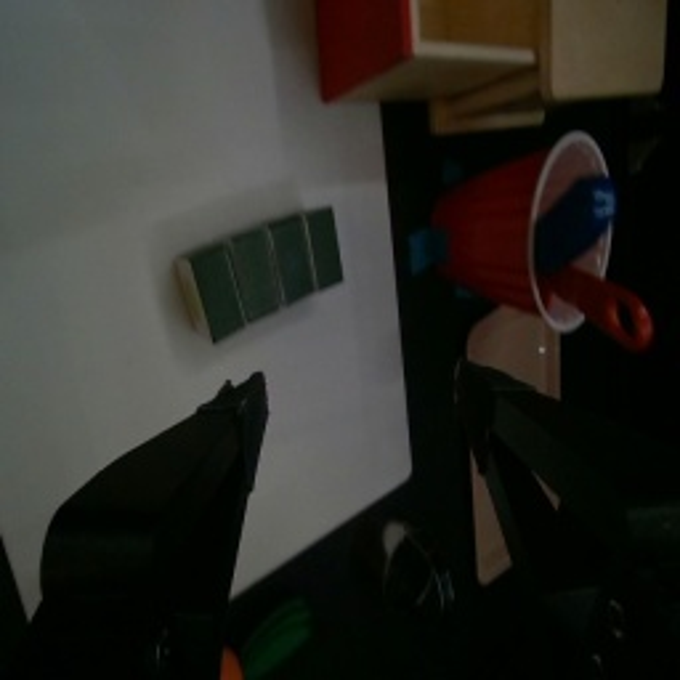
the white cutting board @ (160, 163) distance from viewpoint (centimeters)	23.5
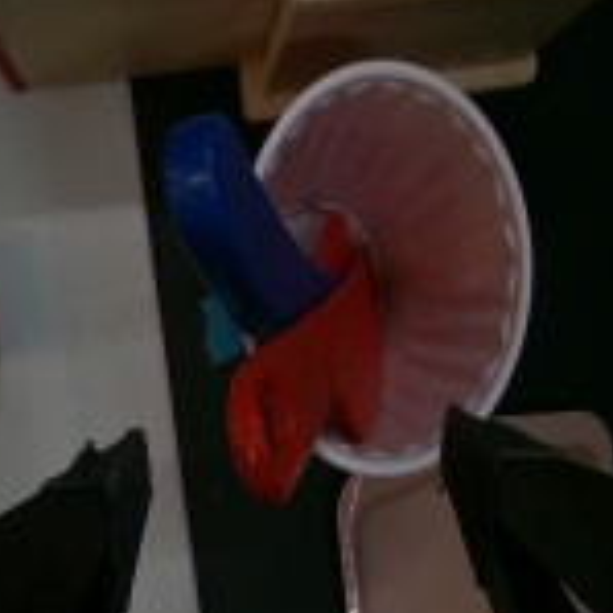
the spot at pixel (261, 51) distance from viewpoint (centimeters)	29.3
